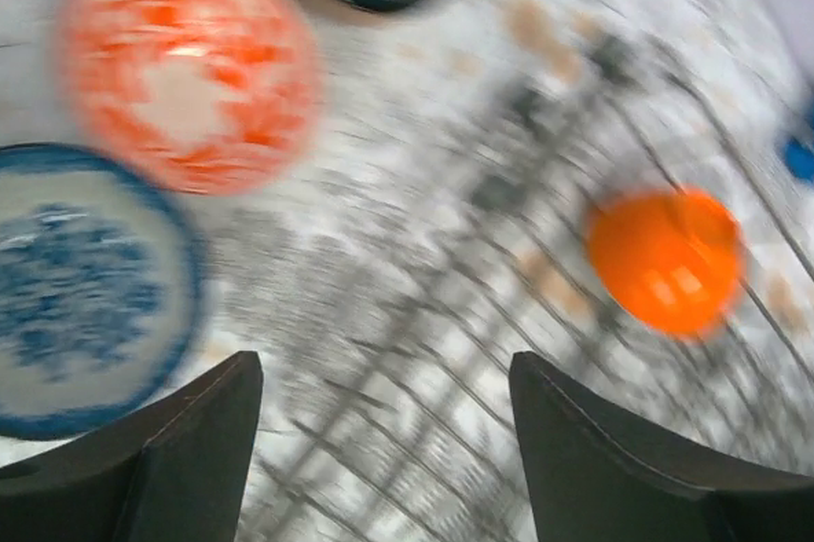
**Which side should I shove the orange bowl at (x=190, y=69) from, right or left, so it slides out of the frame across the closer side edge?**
right

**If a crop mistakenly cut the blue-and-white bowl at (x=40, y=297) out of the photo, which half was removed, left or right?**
left

